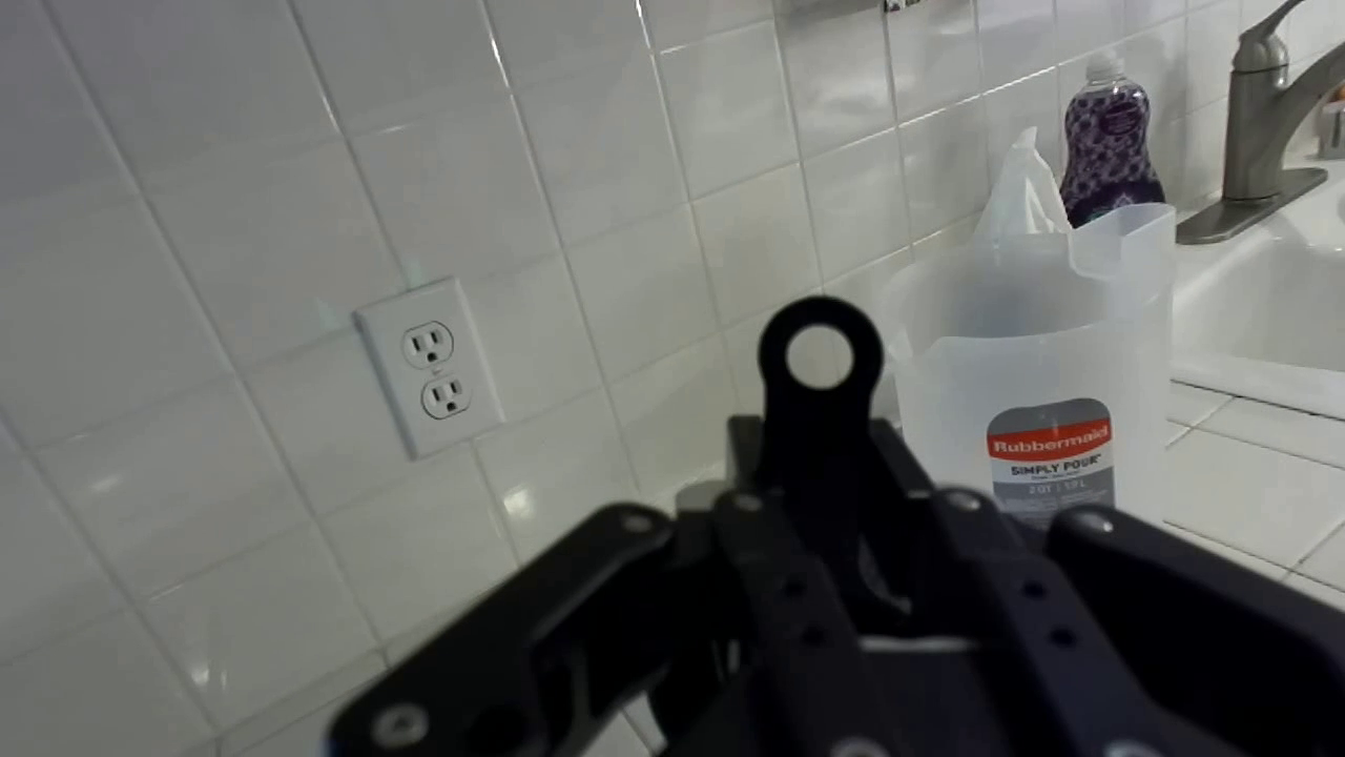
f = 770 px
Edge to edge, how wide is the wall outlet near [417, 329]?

Approx. 69 mm.

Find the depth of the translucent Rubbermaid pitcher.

Approx. 319 mm.

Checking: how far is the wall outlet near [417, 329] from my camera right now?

Approx. 517 mm.

